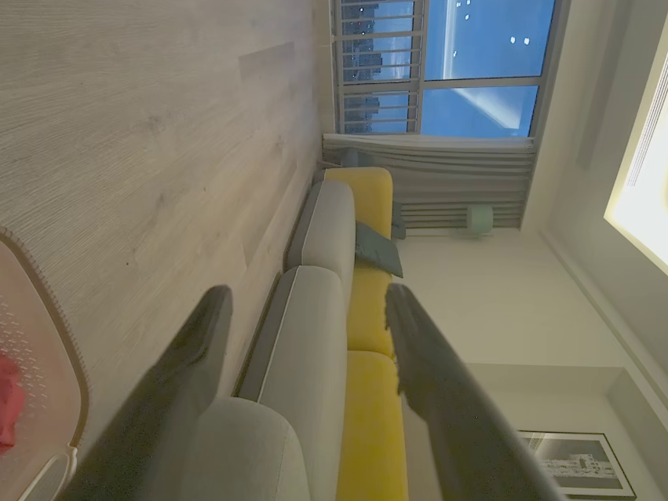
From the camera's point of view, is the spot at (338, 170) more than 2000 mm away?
Yes.
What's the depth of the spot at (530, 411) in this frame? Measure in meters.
That's 2.780 m.
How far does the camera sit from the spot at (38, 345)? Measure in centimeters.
Somewhere near 42.4 cm.
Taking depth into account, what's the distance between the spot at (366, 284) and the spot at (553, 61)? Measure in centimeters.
Looks like 291.8 cm.
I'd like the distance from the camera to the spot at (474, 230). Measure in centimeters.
407.6 cm, roughly.
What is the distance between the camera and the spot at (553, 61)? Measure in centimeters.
Close to 370.8 cm.
